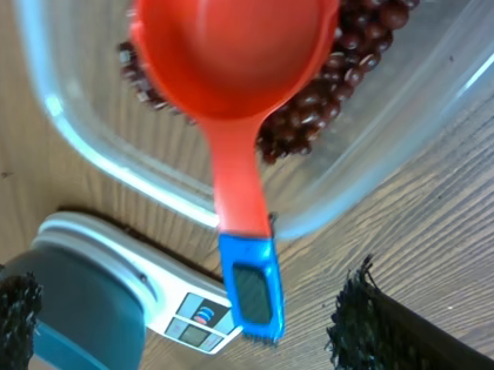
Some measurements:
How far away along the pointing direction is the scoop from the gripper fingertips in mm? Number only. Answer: 69
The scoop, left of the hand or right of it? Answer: right
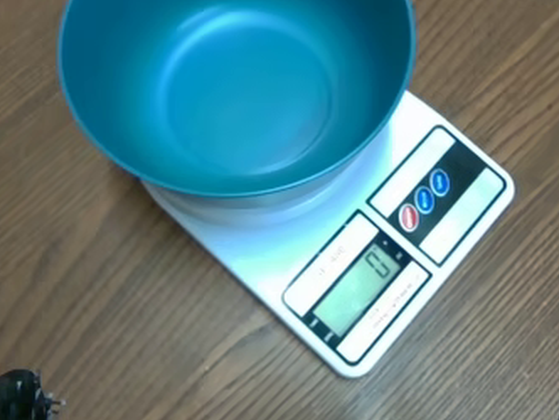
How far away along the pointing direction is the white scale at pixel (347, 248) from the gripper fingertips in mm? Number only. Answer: 193
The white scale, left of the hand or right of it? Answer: right
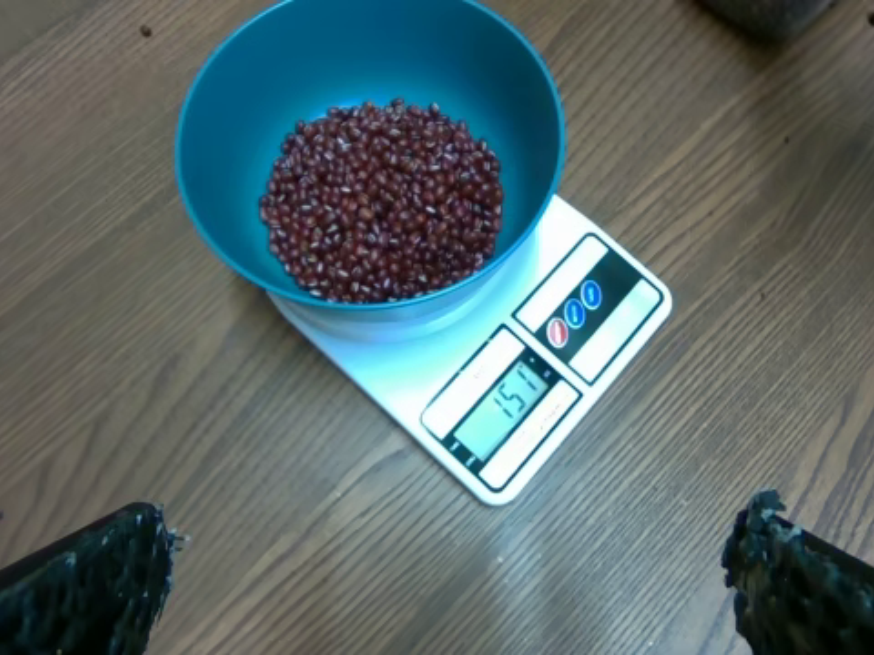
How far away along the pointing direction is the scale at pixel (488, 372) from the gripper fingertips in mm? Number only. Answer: 192
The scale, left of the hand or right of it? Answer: right
